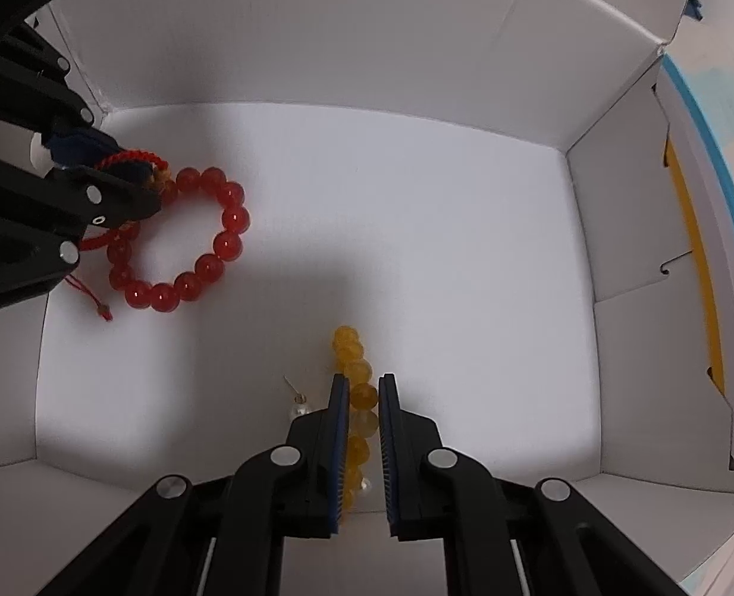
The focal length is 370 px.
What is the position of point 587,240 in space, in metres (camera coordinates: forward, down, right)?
(0.202, -0.037, 0.141)

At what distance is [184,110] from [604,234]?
267mm

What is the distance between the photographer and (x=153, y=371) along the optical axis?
148mm

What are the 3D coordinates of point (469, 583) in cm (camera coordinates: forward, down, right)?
(4.0, 4.2, 1.5)

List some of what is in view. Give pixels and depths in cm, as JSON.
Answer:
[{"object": "white cardboard box", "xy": [417, 195], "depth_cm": 19.2}]

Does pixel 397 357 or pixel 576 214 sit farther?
pixel 576 214

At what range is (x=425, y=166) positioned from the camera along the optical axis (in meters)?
0.20

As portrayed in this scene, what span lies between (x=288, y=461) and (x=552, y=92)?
0.734ft

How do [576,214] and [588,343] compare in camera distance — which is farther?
[576,214]

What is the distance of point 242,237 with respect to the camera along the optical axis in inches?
6.70

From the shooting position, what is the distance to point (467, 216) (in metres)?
0.19

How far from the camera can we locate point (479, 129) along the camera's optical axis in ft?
0.70

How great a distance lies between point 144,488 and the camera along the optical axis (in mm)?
134

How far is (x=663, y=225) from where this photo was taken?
13.8 cm

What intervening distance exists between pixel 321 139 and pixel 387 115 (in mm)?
45

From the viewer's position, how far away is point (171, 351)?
152mm

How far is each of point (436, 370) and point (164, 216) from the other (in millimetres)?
156

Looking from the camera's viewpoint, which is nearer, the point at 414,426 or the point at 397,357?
the point at 414,426
